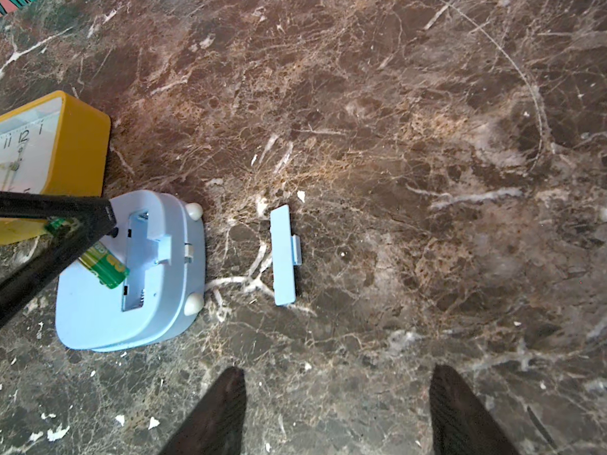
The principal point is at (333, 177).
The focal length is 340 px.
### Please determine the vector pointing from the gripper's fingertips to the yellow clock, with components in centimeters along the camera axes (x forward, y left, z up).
[19.5, 21.4, 8.2]

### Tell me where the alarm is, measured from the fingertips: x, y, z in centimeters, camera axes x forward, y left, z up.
[11.3, 14.4, -2.6]

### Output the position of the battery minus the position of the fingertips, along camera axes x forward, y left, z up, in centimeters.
[9.9, 13.1, 0.9]

